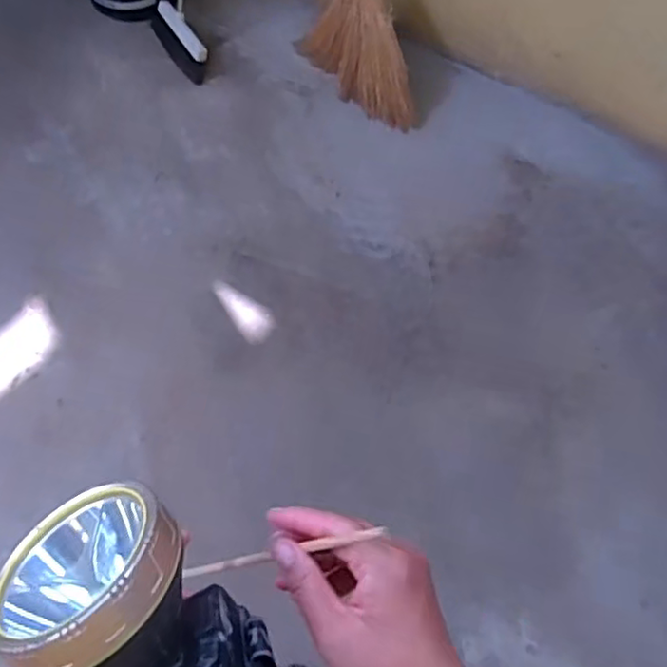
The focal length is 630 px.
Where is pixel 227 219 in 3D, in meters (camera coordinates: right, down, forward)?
(-0.289, -0.307, 1.649)

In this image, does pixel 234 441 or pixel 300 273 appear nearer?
pixel 234 441

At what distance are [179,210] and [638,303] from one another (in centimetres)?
117.9

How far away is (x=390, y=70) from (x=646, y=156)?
27.19 inches

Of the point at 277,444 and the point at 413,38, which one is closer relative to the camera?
the point at 277,444

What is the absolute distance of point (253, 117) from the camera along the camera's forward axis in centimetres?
179.9

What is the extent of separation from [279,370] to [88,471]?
486mm

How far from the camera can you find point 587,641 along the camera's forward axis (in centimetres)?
133.0

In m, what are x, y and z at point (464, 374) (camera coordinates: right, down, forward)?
(0.297, 0.095, 1.532)

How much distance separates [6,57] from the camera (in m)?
1.876

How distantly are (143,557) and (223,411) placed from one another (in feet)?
3.770

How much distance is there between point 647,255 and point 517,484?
0.666 metres

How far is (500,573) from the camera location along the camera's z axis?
1405mm

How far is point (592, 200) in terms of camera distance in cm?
169.6

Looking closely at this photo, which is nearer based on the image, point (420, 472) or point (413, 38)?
point (420, 472)

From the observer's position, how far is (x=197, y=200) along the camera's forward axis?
1663mm

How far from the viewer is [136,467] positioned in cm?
132.6

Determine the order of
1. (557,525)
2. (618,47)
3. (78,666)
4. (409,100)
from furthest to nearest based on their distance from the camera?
(409,100) → (618,47) → (557,525) → (78,666)

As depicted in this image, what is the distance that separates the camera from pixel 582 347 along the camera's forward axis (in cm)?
150.2

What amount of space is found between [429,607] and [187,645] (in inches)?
5.12

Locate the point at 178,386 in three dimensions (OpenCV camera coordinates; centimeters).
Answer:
(-36.0, 12.0, 141.4)

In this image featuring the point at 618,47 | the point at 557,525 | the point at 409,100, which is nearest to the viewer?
the point at 557,525

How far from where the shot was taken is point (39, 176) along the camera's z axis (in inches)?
63.21
